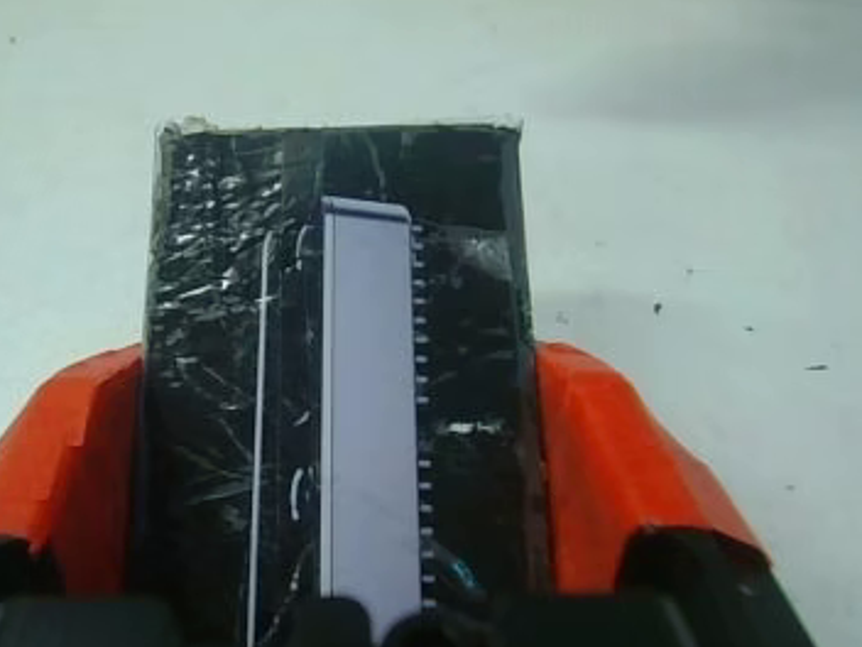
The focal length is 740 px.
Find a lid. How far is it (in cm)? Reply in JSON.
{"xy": [334, 285], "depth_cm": 11.4}
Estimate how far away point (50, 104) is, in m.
0.206
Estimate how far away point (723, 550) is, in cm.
7.7
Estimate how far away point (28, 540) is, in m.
0.076
